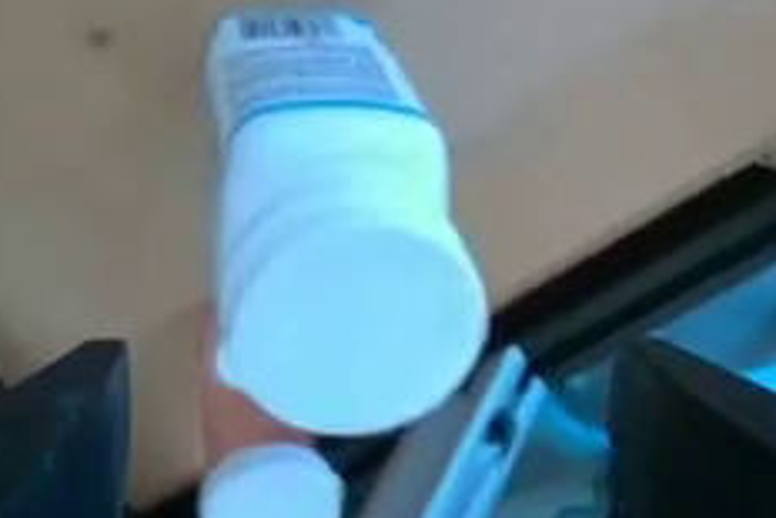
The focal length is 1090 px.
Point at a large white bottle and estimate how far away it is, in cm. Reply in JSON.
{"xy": [329, 228], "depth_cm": 15.9}
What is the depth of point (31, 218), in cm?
24.5
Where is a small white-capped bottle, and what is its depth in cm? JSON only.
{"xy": [269, 502], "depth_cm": 20.9}
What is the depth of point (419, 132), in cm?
17.6
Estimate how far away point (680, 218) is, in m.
0.264
